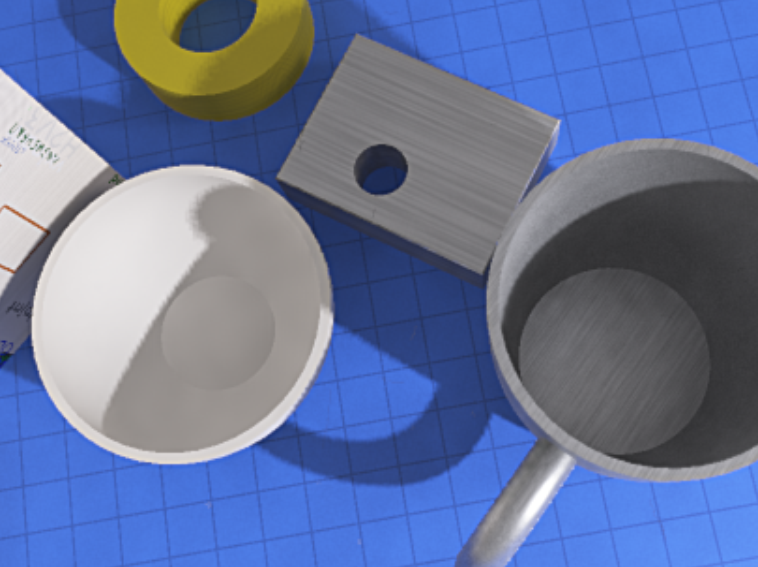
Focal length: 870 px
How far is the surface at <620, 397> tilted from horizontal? Roughly 0°.
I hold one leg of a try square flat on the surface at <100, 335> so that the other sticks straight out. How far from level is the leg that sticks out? Roughly 38°.
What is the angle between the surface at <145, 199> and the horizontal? Roughly 81°.
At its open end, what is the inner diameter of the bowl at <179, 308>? Roughly 8cm.
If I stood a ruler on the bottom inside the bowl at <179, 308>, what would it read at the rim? Roughly 3cm.
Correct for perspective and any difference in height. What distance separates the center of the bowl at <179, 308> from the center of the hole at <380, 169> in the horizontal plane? Roughly 7cm.
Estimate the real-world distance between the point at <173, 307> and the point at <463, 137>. Roughly 10cm.
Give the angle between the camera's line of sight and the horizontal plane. Roughly 74°.
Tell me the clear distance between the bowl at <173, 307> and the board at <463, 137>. Roughly 1cm.
